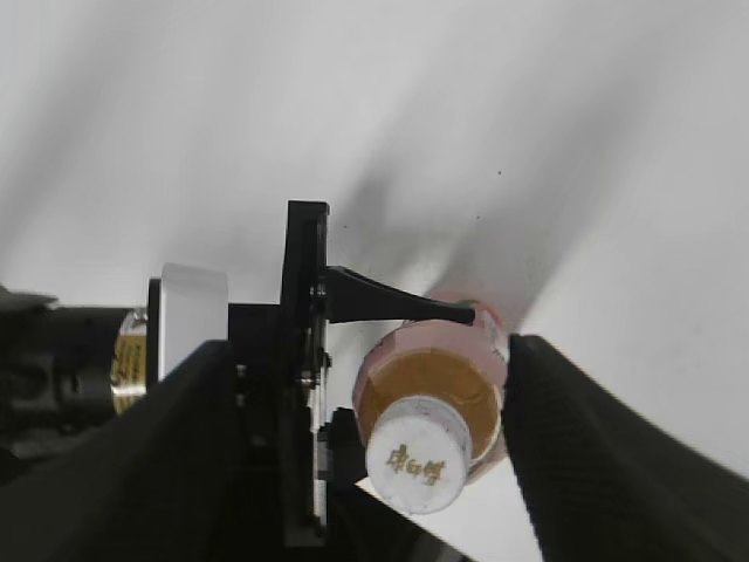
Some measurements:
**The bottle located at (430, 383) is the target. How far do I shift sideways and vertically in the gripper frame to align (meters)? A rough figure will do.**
Right by 0.02m; down by 0.04m.

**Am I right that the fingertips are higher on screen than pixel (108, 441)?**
Yes.

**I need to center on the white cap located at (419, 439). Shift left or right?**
Right.

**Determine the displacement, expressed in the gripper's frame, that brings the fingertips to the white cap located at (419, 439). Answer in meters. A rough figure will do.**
Right by 0.01m; down by 0.03m; forward by 0.02m.

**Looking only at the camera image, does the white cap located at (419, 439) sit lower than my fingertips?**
Yes.

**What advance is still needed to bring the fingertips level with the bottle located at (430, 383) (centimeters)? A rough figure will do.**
6cm.

